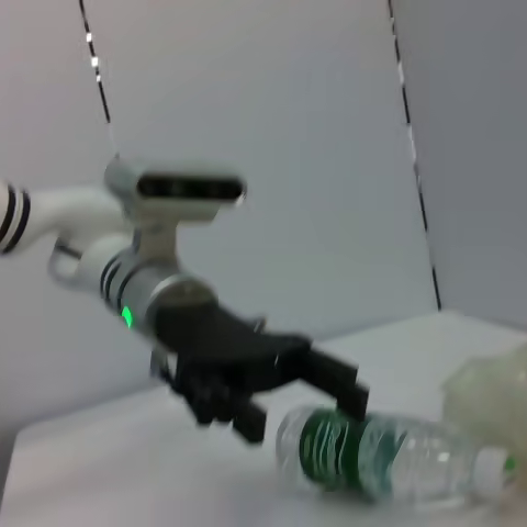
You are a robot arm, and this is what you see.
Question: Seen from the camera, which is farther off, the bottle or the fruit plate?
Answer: fruit plate

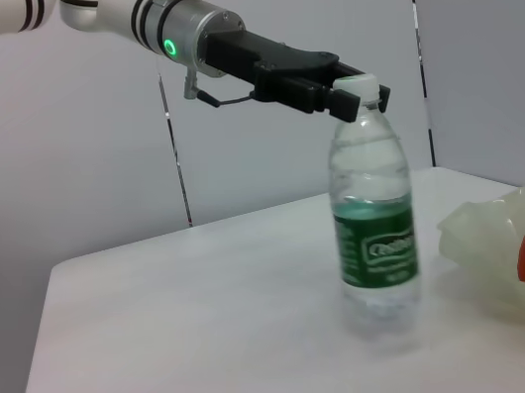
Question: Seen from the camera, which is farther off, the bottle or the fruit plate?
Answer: fruit plate

